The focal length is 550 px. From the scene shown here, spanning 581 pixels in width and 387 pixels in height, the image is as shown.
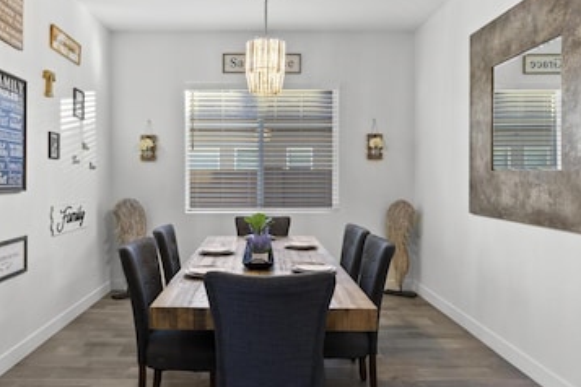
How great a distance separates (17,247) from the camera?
3.58 m

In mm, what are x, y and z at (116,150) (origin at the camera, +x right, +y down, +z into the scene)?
(-1922, -476, 5921)

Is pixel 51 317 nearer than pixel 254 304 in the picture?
No

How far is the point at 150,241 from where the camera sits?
10.5 feet

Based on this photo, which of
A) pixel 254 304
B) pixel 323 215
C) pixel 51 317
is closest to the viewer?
pixel 254 304

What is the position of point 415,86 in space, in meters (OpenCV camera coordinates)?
(1.36, -1.17, 6.08)

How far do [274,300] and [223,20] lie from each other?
415 centimetres

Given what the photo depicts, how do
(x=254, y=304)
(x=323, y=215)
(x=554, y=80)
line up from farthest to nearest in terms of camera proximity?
(x=323, y=215)
(x=554, y=80)
(x=254, y=304)

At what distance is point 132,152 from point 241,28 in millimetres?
1798

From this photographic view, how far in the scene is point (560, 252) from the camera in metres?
3.28

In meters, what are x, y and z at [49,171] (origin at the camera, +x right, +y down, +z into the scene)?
(-1.89, -0.17, 4.19)

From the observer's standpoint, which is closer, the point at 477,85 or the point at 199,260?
the point at 199,260

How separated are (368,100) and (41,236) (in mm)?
3685

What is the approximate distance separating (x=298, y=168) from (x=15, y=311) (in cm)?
336

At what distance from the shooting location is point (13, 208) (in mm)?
3551

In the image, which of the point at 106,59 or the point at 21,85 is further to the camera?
the point at 106,59

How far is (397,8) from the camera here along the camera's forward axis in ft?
17.3

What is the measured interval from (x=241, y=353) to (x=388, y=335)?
2526 mm

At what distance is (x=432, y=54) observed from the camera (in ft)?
18.2

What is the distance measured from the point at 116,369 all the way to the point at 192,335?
1117mm

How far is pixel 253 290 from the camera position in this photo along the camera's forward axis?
6.66ft

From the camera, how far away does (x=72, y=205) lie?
15.4 ft

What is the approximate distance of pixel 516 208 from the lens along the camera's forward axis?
3.76m
